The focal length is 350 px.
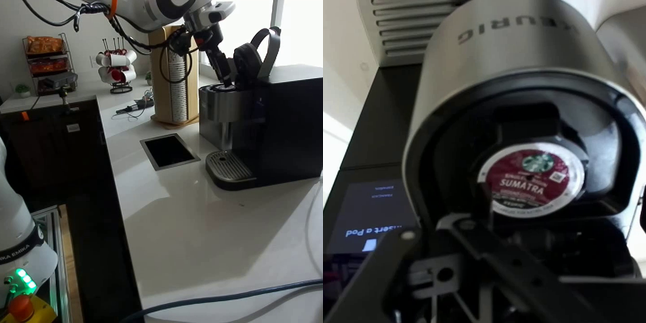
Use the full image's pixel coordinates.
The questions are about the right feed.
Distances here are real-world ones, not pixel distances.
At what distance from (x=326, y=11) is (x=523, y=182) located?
0.345 meters

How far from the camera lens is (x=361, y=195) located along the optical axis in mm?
259

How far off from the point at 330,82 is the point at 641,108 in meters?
0.416

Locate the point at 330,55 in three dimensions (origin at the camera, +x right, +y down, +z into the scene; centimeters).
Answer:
(-18.4, -12.7, 43.2)

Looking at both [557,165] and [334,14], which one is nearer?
[557,165]

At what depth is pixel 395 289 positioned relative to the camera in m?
0.092

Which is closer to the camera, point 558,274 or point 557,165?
point 557,165

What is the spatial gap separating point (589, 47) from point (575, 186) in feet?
0.212

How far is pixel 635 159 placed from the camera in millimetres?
164

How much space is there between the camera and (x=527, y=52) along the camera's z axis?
0.456 ft

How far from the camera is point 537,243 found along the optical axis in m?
0.194

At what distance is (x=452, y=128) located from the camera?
152mm

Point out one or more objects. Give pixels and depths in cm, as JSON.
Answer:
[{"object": "coffeemaker", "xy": [524, 53], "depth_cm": 13.9}, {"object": "display", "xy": [370, 211], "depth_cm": 24.8}, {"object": "coffee pod", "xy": [531, 180], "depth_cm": 16.9}]

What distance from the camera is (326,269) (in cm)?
21.8

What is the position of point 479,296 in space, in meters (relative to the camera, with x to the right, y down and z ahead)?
(-0.001, 0.038, 0.100)

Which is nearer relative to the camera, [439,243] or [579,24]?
[439,243]

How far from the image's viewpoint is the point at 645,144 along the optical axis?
15.5 cm

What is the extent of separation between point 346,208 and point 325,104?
27.8 centimetres
